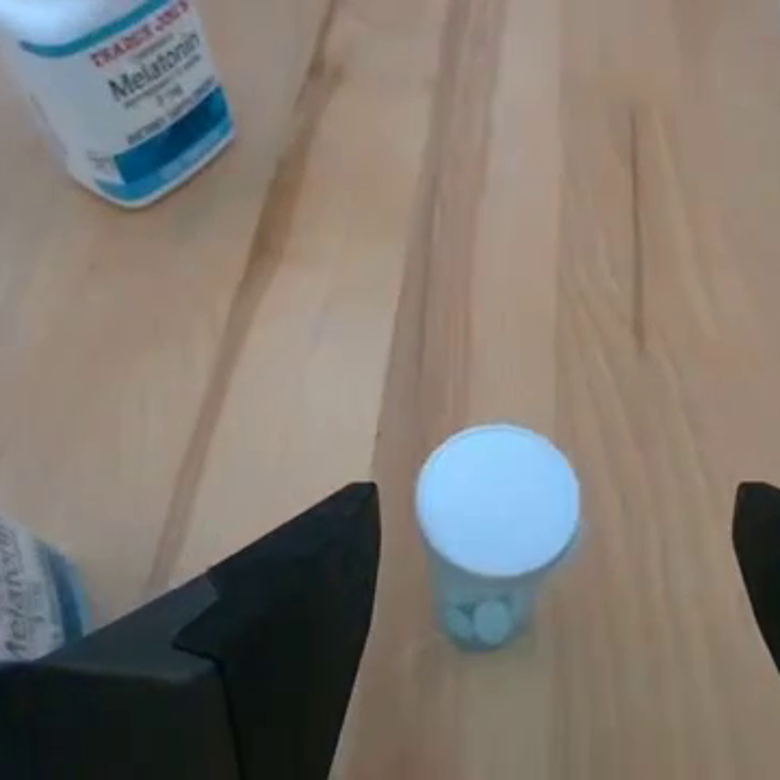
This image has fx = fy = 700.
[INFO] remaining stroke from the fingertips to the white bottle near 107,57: 0.10 m.
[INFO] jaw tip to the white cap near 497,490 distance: 0.01 m.
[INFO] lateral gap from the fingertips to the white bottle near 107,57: Left by 0.11 m.
